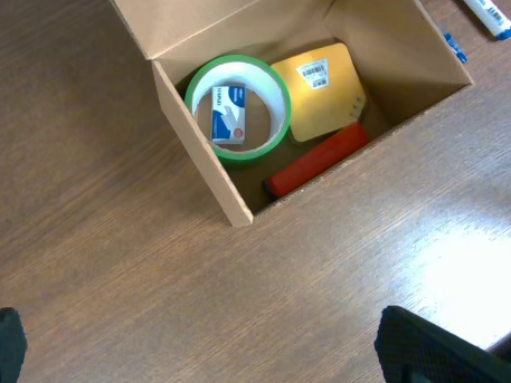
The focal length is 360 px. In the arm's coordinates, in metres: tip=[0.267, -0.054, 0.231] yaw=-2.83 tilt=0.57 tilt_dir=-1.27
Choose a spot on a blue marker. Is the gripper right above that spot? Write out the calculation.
Blue marker: at (491, 16)
Going straight down, the gripper lands at: (200, 262)
Error right in the image ≈ 0.283 m
Error up in the image ≈ 0.244 m
Image right, in the arm's axes = (cos(yaw), sin(yaw)) = (cos(-2.83), sin(-2.83)) = (-0.952, -0.307)
Image up, in the arm's axes = (-sin(yaw), cos(yaw)) = (0.307, -0.952)
Move = error right · image right + error up · image up = 0.283 · (-0.952, -0.307) + 0.244 · (0.307, -0.952) = (-0.195, -0.319) m
New position = tip + move = (0.267, -0.054) + (-0.195, -0.319) = (0.072, -0.373) m
Length of the move = √((-0.195)² + (-0.319)²) = 0.374 m
Lined up (within 0.02 m)? 0.374 ≥ 0.02, so no
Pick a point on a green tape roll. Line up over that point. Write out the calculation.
Green tape roll: at (243, 69)
Going straight down, the gripper lands at: (200, 262)
Error right in the image ≈ 0.034 m
Error up in the image ≈ 0.169 m
Image right, in the arm's axes = (cos(yaw), sin(yaw)) = (cos(-2.83), sin(-2.83)) = (-0.952, -0.307)
Image up, in the arm's axes = (-sin(yaw), cos(yaw)) = (0.307, -0.952)
Move = error right · image right + error up · image up = 0.034 · (-0.952, -0.307) + 0.169 · (0.307, -0.952) = (0.020, -0.171) m
New position = tip + move = (0.267, -0.054) + (0.020, -0.171) = (0.287, -0.225) m
Length of the move = √(0.020² + (-0.171)²) = 0.172 m
Lined up already (within 0.02 m)? 0.172 ≥ 0.02, so no
